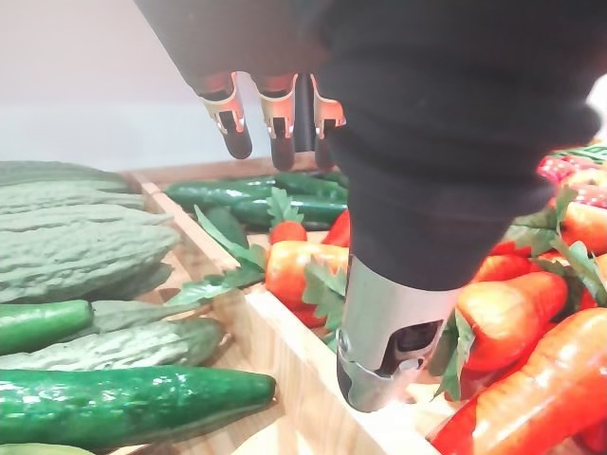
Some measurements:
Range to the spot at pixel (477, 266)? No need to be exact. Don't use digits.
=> seven centimetres
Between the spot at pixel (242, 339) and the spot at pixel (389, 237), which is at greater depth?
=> the spot at pixel (242, 339)
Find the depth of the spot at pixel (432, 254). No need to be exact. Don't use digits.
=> seven centimetres
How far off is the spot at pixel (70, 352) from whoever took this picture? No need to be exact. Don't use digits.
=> seventeen centimetres
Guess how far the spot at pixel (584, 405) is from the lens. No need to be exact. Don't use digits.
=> fourteen centimetres
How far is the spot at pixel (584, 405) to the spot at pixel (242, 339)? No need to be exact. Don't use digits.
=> twenty-one centimetres
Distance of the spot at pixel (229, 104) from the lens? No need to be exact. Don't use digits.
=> fourteen centimetres
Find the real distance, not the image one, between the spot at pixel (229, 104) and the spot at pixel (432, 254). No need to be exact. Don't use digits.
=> twelve centimetres
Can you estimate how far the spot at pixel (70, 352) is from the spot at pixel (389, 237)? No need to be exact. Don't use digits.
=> twenty centimetres
